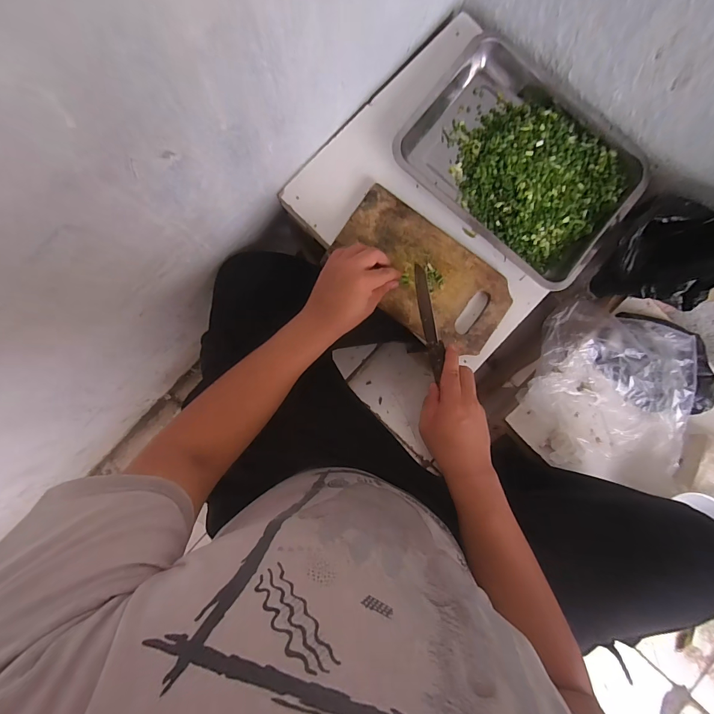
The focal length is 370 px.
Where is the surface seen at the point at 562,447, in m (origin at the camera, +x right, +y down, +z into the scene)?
(0.357, 0.157, 0.642)

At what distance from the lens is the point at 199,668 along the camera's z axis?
0.183 metres

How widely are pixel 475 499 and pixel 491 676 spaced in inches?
8.27

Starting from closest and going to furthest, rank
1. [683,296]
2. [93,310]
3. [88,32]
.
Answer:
[88,32], [93,310], [683,296]

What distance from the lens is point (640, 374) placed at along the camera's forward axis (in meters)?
0.644

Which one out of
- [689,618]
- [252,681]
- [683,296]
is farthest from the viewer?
[683,296]

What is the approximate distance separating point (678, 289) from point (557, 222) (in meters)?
0.209

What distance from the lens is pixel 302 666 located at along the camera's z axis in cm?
20.0

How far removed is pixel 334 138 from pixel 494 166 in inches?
9.76

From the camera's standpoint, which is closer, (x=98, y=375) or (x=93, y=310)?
(x=93, y=310)

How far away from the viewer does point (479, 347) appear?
0.576 m

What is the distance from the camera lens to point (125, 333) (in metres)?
0.509

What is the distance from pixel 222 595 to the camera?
0.220 m

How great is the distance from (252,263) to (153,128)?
508 mm

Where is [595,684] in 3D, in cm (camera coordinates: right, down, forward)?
(63.9, 87.7, 99.2)

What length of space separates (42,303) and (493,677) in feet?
1.548

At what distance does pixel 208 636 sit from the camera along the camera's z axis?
0.646 feet

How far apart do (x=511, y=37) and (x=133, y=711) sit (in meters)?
0.848

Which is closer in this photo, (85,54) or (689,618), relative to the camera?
(85,54)

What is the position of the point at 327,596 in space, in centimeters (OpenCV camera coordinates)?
(-2.0, 15.8, 24.4)

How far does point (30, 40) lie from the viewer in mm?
197

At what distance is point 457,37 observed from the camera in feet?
1.903

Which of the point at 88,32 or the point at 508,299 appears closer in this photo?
the point at 88,32
